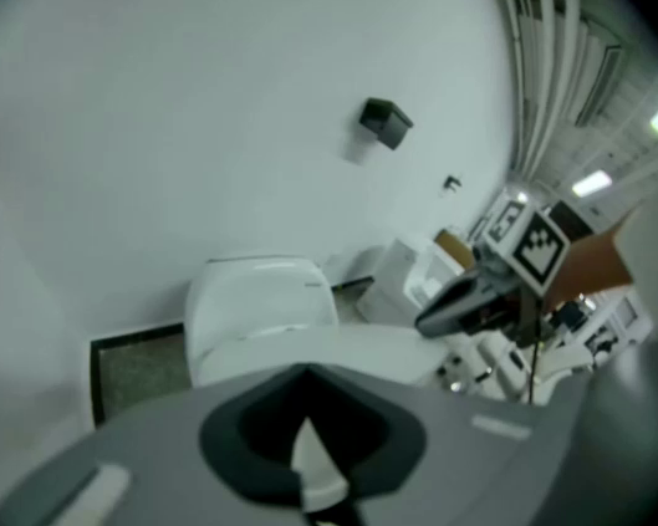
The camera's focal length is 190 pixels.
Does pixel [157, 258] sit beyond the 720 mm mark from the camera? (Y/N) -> N
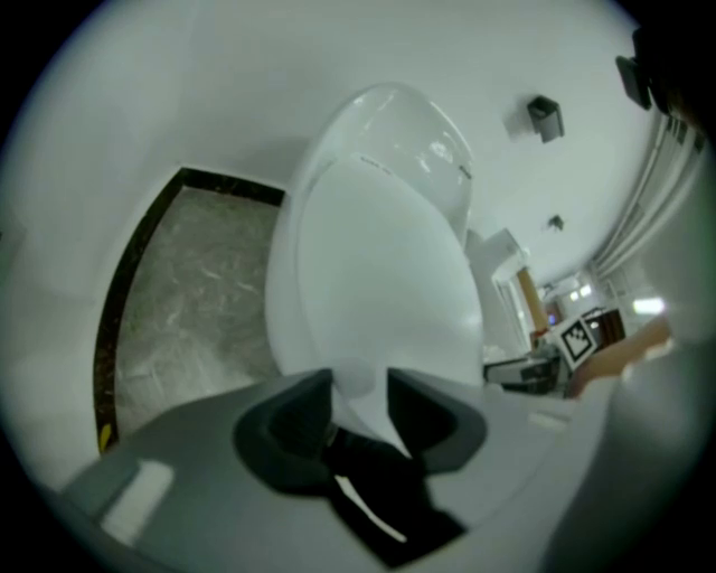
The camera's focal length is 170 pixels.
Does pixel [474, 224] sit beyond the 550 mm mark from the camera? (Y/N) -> Y
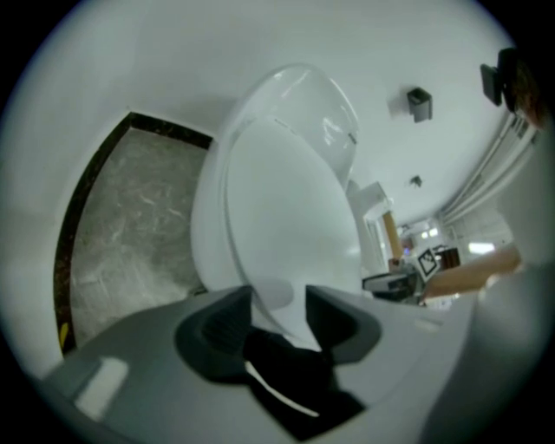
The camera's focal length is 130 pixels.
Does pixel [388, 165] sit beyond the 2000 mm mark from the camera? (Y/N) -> N
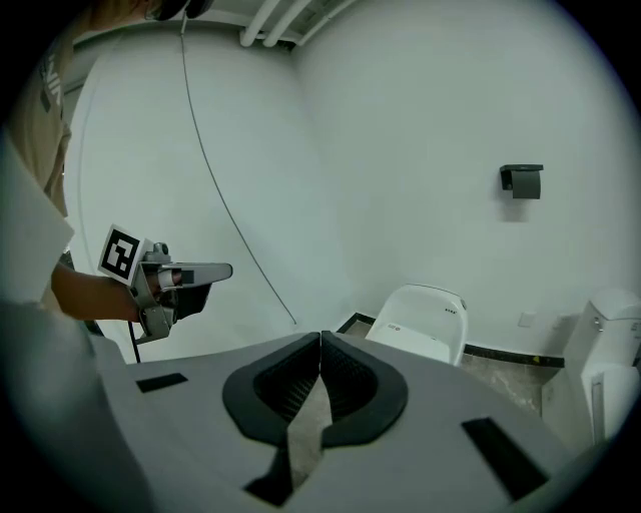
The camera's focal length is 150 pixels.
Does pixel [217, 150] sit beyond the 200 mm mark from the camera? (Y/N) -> Y
